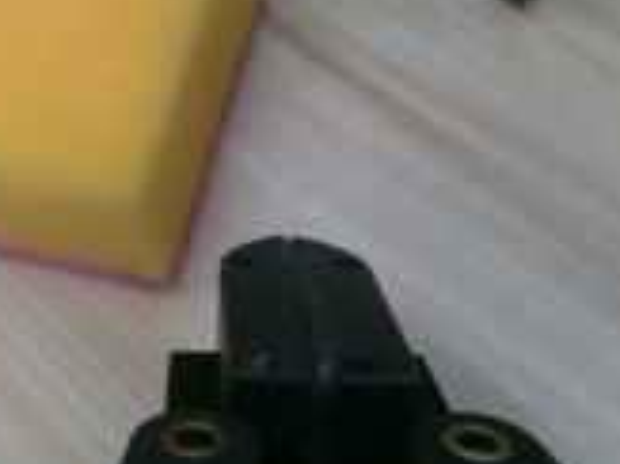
Euclidean distance pixel (x=24, y=412) to pixel (x=287, y=154) (inches): 2.5
3D dist pixel (x=138, y=32) to pixel (x=169, y=85) (inches): 0.4
point-to-point distance pixel (x=473, y=13)–pixel (x=412, y=325) (inches): 2.6
pixel (x=24, y=412) distance from lens (inches): 5.0
greater camera distance (pixel (x=287, y=154), pixel (x=138, y=32)): pixel (x=287, y=154)
pixel (x=473, y=13) depth value (inches): 6.5
depth reading for pixel (x=412, y=325) (inches): 5.3
